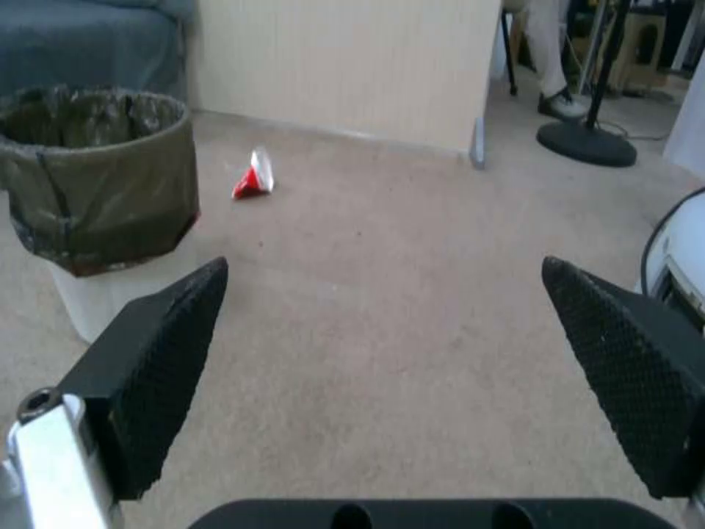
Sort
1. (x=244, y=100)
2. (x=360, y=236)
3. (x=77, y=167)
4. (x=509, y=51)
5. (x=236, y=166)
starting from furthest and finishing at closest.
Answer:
(x=509, y=51) → (x=244, y=100) → (x=236, y=166) → (x=360, y=236) → (x=77, y=167)

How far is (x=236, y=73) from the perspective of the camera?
149.2 centimetres

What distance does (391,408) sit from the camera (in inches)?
19.51

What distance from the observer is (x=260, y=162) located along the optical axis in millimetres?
1001

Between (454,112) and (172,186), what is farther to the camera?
(454,112)

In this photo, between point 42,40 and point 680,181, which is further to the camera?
point 680,181

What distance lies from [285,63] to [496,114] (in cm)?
108.0

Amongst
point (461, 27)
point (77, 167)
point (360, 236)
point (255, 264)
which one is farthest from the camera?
point (461, 27)

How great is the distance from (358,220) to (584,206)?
705 millimetres

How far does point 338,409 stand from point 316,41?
47.71 inches

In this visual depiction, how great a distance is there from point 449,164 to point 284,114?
72.1cm

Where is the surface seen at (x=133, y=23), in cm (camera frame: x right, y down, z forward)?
(-73.8, -61.4, 118.8)

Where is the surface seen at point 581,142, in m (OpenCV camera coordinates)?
(0.956, -0.392, 1.484)

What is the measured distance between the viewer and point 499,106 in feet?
6.47

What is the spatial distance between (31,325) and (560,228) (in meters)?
1.14

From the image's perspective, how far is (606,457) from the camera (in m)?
0.47

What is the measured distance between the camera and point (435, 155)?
1.31 m

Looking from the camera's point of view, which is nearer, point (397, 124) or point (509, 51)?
point (397, 124)

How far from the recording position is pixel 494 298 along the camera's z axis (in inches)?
27.72

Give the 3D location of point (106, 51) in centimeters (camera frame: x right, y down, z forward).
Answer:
(-75.3, -49.4, 108.0)

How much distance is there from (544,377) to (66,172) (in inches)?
27.55

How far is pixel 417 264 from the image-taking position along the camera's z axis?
0.78 m

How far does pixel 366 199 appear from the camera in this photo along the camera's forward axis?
1.01 m
